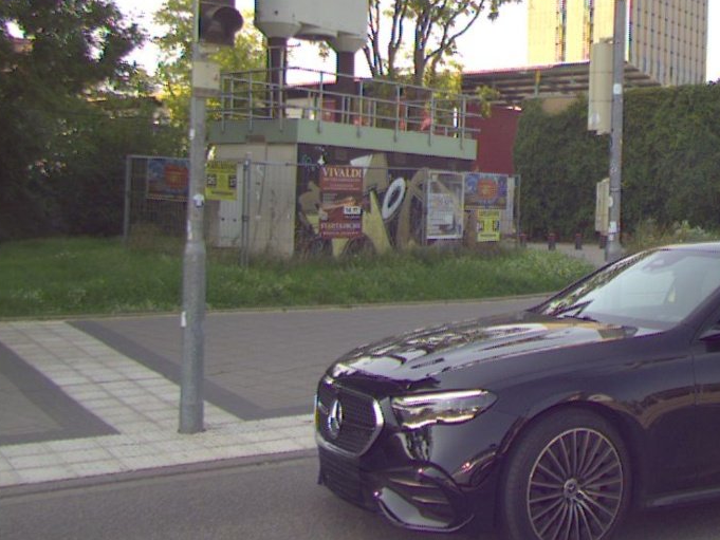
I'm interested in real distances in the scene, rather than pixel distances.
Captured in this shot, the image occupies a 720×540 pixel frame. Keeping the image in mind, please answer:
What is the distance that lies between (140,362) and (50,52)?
7.30 m

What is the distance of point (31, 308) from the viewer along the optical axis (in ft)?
42.9

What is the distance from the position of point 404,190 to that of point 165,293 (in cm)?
720

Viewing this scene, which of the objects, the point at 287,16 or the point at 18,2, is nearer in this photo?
the point at 18,2

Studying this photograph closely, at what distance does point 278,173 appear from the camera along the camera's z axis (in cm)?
1881

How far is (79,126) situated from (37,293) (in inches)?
577

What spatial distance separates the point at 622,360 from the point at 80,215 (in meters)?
22.8

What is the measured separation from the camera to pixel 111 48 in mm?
16962

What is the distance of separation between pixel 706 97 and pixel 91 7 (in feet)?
84.7

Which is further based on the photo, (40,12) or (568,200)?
(568,200)

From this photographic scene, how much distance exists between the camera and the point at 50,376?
929 cm

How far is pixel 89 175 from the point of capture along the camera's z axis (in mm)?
26271

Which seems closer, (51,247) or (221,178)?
(221,178)

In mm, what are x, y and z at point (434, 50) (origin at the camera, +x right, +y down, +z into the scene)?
(3257, -9160, 45121)

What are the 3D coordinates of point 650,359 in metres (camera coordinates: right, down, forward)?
(1.38, 0.41, 4.84)

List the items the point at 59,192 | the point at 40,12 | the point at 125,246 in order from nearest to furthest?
the point at 40,12 < the point at 125,246 < the point at 59,192

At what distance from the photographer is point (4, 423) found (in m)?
7.76

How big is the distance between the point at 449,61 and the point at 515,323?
46722mm

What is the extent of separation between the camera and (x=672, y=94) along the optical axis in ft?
123

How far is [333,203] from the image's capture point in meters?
17.9

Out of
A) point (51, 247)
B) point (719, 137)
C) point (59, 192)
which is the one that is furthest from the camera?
point (719, 137)

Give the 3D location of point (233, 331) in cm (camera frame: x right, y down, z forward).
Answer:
(-136, 65, 1198)

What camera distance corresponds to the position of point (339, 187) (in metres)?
17.9
